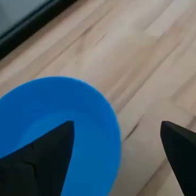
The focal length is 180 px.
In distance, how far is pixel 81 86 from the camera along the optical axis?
151 mm

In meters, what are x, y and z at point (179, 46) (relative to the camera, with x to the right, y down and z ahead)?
(0.103, -0.066, 0.220)

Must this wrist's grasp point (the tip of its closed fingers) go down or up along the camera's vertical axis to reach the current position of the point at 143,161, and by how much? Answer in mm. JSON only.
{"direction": "down", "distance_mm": 37}

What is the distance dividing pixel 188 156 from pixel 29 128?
0.145m

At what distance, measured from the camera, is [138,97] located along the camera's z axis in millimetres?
190

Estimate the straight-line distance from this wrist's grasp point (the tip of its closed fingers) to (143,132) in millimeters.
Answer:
70

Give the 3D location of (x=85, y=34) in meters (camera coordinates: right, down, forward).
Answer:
(-0.018, -0.092, 0.257)

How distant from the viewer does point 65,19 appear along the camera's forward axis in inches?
11.13

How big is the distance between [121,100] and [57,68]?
0.318ft

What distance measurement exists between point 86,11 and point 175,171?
0.273 metres

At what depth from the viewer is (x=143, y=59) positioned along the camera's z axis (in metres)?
0.217

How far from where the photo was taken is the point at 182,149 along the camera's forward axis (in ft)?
0.266

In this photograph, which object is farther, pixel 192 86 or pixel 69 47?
pixel 69 47

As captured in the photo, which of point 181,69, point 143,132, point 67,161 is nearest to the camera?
point 67,161

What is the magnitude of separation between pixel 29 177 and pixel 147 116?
0.465 feet

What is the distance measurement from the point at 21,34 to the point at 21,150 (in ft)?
0.796

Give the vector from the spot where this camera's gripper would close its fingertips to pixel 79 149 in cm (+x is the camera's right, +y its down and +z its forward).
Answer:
(-3.0, 2.8, 5.6)

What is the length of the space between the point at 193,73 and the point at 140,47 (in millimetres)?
73

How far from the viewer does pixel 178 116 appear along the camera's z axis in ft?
0.566

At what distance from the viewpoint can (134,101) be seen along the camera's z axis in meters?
0.189

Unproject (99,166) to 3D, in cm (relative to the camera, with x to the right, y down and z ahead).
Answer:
(0.1, 6.0, 15.3)

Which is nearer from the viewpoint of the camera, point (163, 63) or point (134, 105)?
point (134, 105)

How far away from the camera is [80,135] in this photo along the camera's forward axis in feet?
0.559

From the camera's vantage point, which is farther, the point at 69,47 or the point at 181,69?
the point at 69,47

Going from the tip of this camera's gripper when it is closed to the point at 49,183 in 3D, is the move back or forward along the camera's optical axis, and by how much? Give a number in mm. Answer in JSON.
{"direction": "back", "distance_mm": 38}

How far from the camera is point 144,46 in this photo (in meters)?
0.228

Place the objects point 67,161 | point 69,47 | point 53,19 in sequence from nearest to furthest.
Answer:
point 67,161, point 69,47, point 53,19
